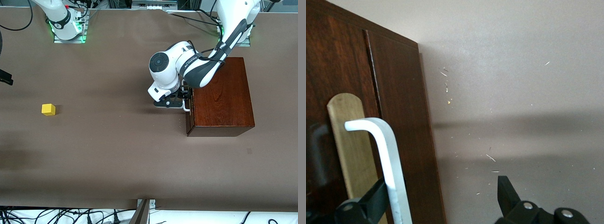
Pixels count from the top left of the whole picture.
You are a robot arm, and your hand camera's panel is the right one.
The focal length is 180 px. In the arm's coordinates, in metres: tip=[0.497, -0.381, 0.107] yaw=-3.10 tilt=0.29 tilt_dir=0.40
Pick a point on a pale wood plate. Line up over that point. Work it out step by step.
Pale wood plate: pixel (350, 140)
Spot straight below the gripper: (470, 140)
Error right in the picture ≈ -0.060 m
Error up in the picture ≈ 0.049 m
Picture right, in the arm's axes = (cos(yaw), sin(yaw)) = (cos(-3.10), sin(-3.10)) = (-0.999, -0.042)
Picture up, in the arm's axes = (-sin(yaw), cos(yaw)) = (0.042, -0.999)
Move = error right · picture right + error up · picture up = -0.060 · (-0.999, -0.042) + 0.049 · (0.042, -0.999) = (0.062, -0.046) m
Target = tip + move = (0.497, -0.381) + (0.062, -0.046) = (0.559, -0.427) m
Distance to move = √(0.062² + (-0.046)²) = 0.077 m
Lined up before the move (within 0.02 m)? 0.077 ≥ 0.02, so no
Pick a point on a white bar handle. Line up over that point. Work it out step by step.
White bar handle: pixel (390, 158)
Spot straight below the gripper: (470, 140)
Error right in the picture ≈ -0.028 m
Error up in the picture ≈ 0.036 m, after correcting for the viewing angle (in raw pixels, the point is below the landing spot)
Picture right, in the arm's axes = (cos(yaw), sin(yaw)) = (cos(-3.10), sin(-3.10)) = (-0.999, -0.042)
Picture up, in the arm's axes = (-sin(yaw), cos(yaw)) = (0.042, -0.999)
Move = error right · picture right + error up · picture up = -0.028 · (-0.999, -0.042) + 0.036 · (0.042, -0.999) = (0.029, -0.035) m
Target = tip + move = (0.497, -0.381) + (0.029, -0.035) = (0.526, -0.416) m
Distance to move = √(0.029² + (-0.035)²) = 0.045 m
Lined up before the move (within 0.02 m)? 0.045 ≥ 0.02, so no
